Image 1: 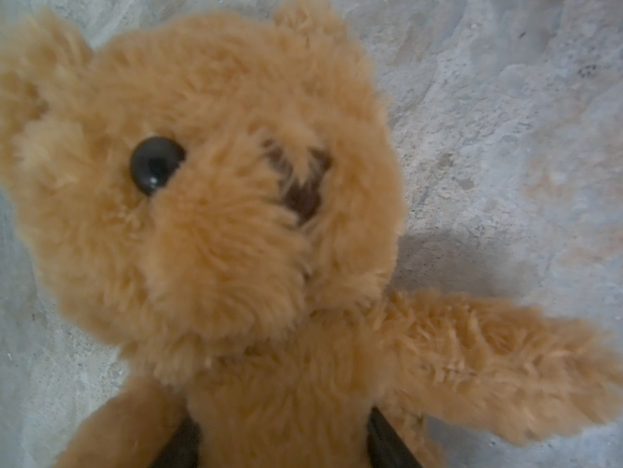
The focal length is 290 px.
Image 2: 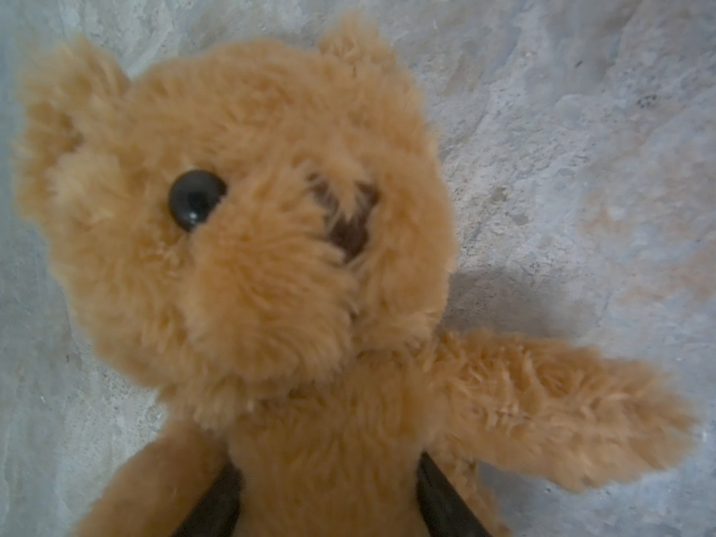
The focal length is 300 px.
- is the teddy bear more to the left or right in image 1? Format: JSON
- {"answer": "left"}
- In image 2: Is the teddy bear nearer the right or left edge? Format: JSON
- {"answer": "left"}
